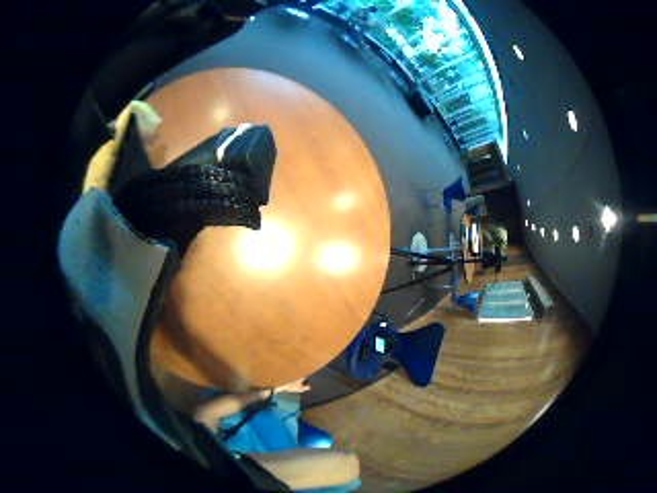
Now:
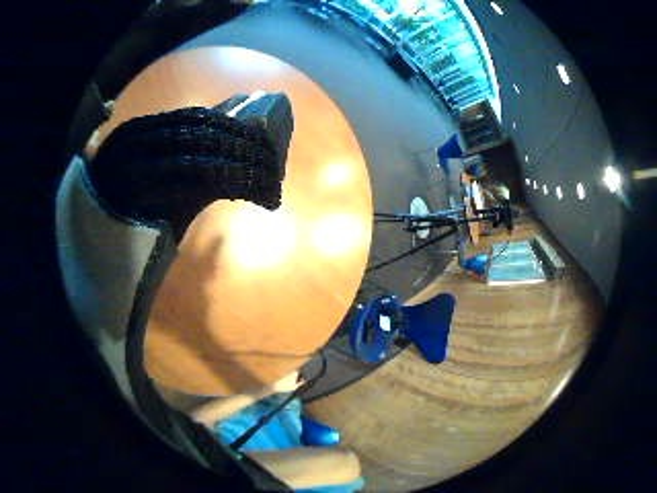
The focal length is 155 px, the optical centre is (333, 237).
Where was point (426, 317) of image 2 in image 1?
[415, 344]
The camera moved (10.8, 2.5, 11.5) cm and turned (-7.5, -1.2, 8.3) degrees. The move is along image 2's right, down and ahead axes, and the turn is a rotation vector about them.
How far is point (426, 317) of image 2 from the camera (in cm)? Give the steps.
Match in image 1: (415, 344)
Lens distortion: too large to triangulate
Estimated depth ≈ 75.4 cm
